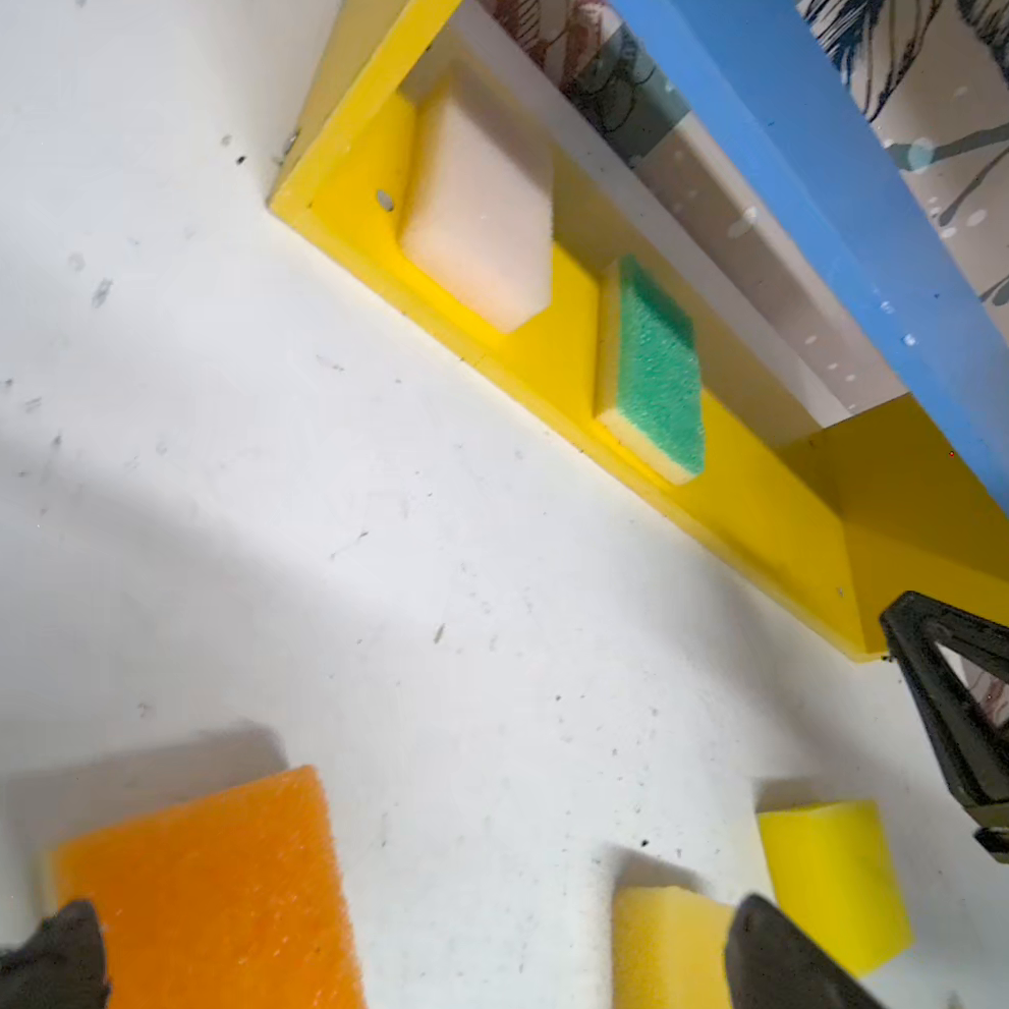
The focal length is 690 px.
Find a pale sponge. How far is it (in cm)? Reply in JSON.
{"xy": [473, 237], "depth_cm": 29.6}
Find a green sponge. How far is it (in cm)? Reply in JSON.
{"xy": [651, 369], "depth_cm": 37.7}
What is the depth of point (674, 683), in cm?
35.4
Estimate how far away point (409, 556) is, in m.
0.266
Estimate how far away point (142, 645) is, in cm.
19.2
